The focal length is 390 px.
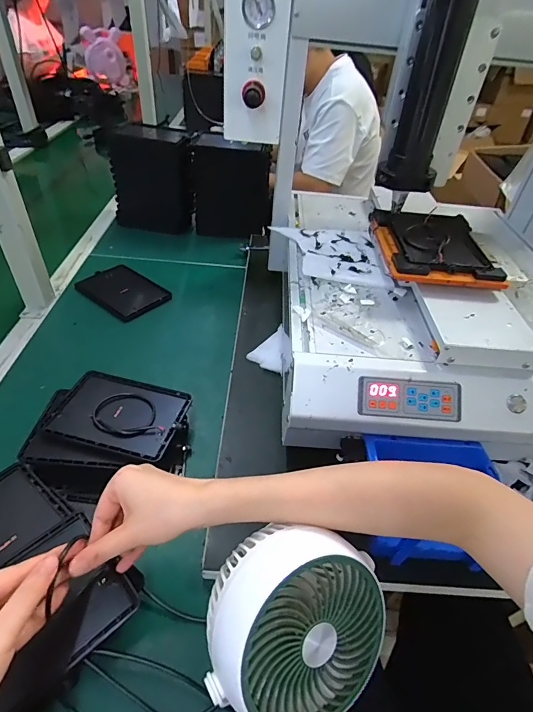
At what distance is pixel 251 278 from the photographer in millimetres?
855

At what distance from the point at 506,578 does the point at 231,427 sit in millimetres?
357

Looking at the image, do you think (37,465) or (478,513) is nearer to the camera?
(478,513)

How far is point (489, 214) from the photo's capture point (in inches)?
33.31

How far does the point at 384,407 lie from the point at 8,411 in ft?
1.703

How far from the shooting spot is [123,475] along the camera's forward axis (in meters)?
0.350

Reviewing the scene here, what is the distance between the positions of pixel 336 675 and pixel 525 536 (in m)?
0.182

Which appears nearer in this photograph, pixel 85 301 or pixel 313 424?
pixel 313 424

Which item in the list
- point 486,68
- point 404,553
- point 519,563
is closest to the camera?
point 519,563

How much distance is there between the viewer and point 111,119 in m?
2.041

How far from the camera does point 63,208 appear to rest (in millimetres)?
1765

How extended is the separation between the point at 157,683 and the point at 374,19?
0.858 metres

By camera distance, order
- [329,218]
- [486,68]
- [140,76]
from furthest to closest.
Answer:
[140,76] → [329,218] → [486,68]

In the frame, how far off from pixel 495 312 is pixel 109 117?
7.376 feet

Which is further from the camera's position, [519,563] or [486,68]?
[486,68]

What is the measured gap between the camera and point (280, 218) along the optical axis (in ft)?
2.468

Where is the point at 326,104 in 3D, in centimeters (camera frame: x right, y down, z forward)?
(17.8, -74.9, 117.1)

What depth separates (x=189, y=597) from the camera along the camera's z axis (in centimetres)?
41.6

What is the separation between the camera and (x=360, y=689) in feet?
1.032

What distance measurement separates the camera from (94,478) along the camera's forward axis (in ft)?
1.524

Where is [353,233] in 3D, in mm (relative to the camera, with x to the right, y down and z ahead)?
(151, -212, 683)

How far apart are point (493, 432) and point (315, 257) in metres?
0.343

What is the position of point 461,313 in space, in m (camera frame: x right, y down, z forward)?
(0.245, -0.053, 0.491)
